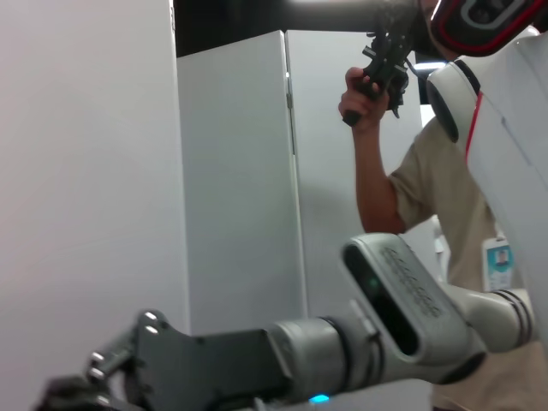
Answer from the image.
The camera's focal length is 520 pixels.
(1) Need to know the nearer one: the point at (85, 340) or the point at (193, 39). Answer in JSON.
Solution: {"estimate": "point at (85, 340)"}
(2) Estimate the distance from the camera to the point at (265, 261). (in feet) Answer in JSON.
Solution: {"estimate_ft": 4.3}
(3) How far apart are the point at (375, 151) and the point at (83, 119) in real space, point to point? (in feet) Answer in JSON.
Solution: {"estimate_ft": 1.8}
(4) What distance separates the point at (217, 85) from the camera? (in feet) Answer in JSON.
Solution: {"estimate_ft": 4.6}
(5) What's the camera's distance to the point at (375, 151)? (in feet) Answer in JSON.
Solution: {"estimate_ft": 3.4}
